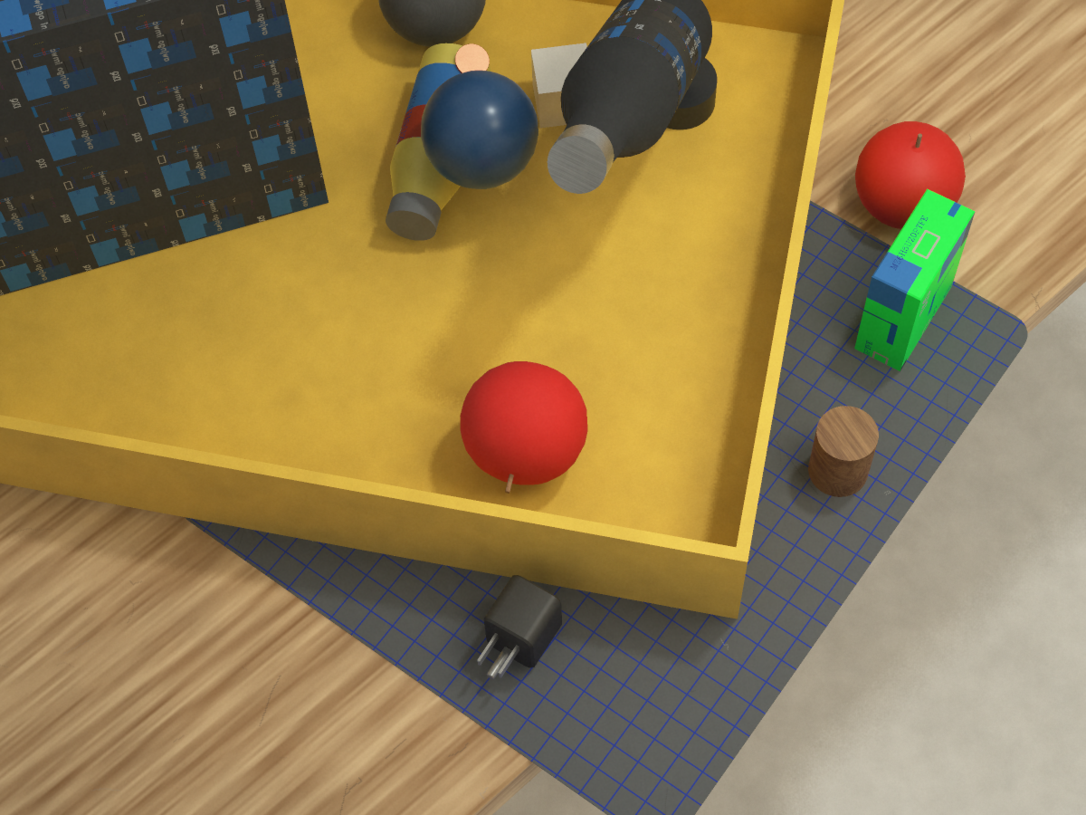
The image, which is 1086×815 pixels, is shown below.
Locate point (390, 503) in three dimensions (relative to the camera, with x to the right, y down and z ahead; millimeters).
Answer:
(-78, 49, 965)

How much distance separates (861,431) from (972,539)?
0.71m

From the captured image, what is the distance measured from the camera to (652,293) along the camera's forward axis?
1097 mm

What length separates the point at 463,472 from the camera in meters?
1.04

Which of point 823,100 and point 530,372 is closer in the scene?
point 530,372

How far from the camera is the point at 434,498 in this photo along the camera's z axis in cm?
95.8

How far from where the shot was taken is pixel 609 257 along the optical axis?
1109mm

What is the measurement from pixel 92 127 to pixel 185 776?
344 millimetres

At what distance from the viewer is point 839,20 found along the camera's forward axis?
1097mm

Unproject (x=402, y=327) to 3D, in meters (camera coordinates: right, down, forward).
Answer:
(-0.081, -0.046, 1.090)

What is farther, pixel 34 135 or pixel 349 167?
pixel 349 167

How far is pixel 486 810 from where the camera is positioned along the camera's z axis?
972mm

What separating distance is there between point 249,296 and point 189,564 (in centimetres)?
16.9

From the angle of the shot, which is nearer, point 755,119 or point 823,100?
point 823,100

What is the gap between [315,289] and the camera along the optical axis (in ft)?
3.62

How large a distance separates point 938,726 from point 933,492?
219 millimetres

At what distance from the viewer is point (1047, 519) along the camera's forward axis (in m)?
1.68
